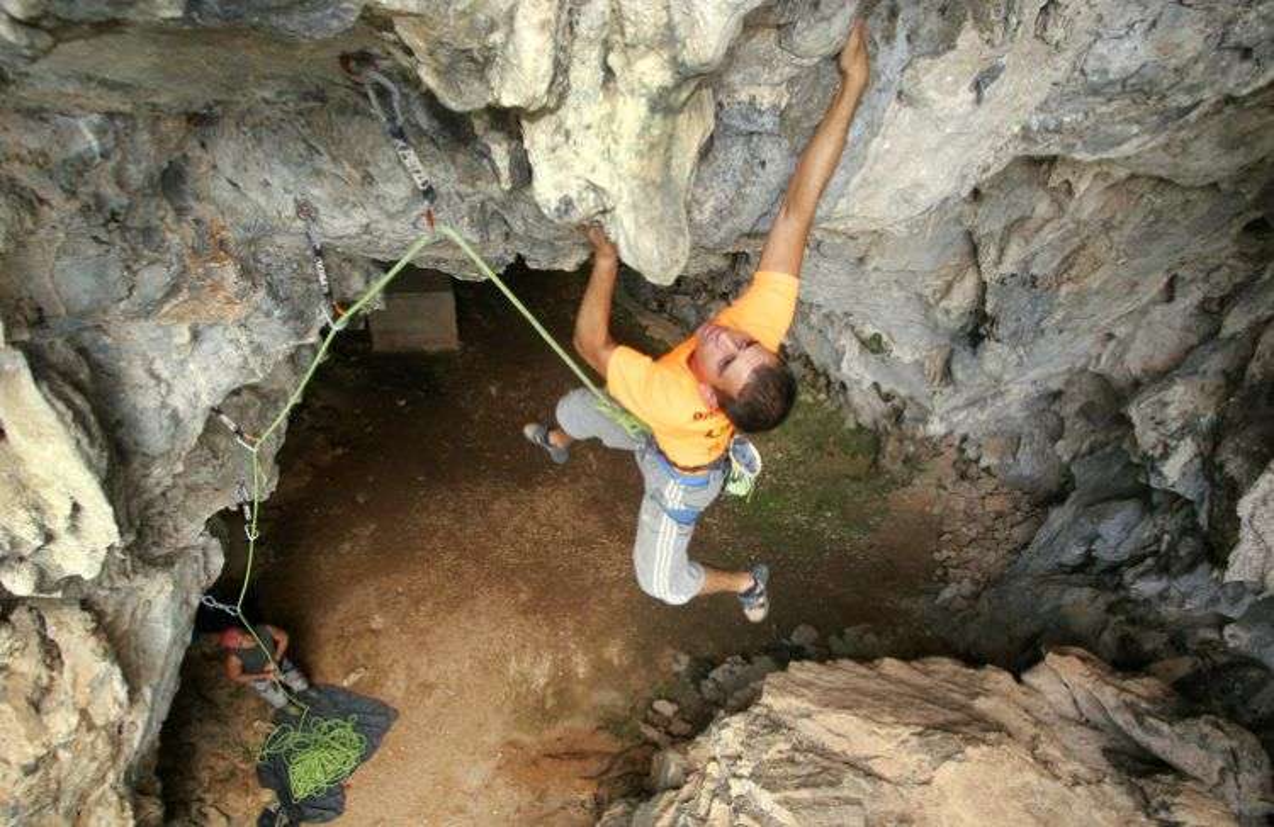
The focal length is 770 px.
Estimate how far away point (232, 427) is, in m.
4.609
